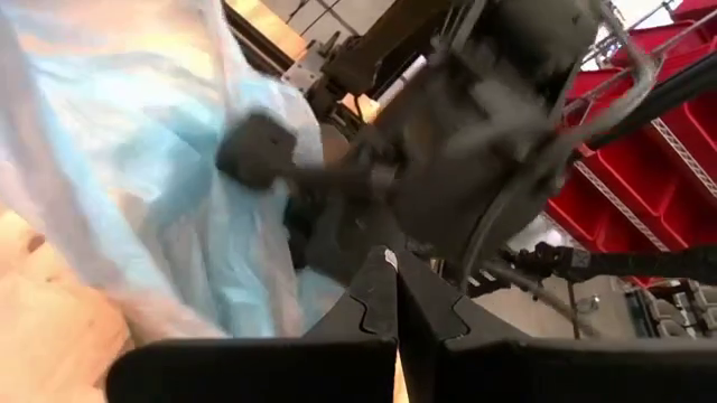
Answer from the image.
Now find how far point x=344, y=233 is from point x=399, y=237.
(a) 0.8 cm
(b) 1.6 cm
(c) 3.2 cm
(d) 0.4 cm
c
Now find how far point x=94, y=348 is from point x=689, y=215.
(a) 256.6 cm
(b) 171.5 cm
a
Now find how far point x=595, y=308 is from point x=489, y=29.
(a) 286.2 cm
(b) 157.9 cm
(c) 518.6 cm
a
If you measured from the camera, how much farther would point x=620, y=333 be than point x=689, y=215?
(a) 45.4 cm
(b) 67.3 cm
b
Compare the depth of point x=399, y=237 and point x=94, y=348; which is closer to the camera?
(a) point x=399, y=237
(b) point x=94, y=348
a
What depth would a depth sensor at the camera report for point x=595, y=308?
(a) 359.0 cm
(b) 759.8 cm
(c) 246.7 cm
(d) 522.2 cm
c
What's the distance to point x=344, y=233 from the camera position?
(a) 20.7 cm
(b) 13.1 cm
a
Less than 14 cm between the lens and point x=489, y=29?
(a) No
(b) Yes
a
